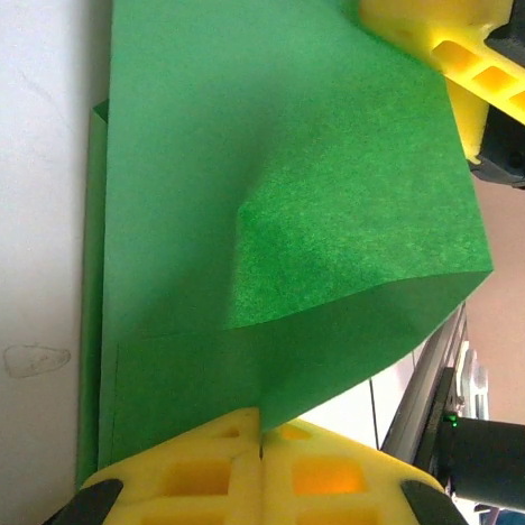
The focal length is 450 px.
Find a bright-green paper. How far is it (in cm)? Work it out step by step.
Pixel: (291, 236)
Edges: (86, 240), (485, 240)
Span in pixels = 485 - 86 = 399 px
Actual span: about 8.3 cm
Distance from the camera = focal length * actual span / span in pixels = 450 * 8.3 / 399 = 9.4 cm
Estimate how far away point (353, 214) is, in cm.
10.1
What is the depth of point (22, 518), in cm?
6.7
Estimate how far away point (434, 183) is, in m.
0.103
